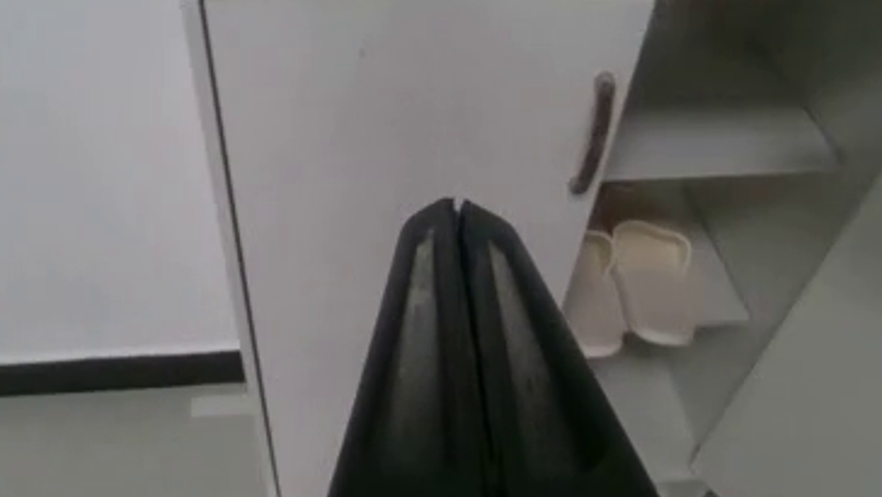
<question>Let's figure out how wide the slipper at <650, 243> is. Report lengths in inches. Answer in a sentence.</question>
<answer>The breadth of the slipper at <650, 243> is about 3 inches.</answer>
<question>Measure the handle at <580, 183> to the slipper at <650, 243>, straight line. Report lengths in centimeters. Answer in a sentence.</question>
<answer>The direct distance between the handle at <580, 183> and the slipper at <650, 243> works out to 36 centimeters.</answer>
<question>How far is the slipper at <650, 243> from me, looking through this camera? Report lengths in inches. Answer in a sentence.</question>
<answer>From the viewpoint of this photo, the slipper at <650, 243> is 32 inches away.</answer>
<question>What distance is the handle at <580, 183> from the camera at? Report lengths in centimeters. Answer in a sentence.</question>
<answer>In camera coordinates, the handle at <580, 183> has a depth of 50 centimeters.</answer>
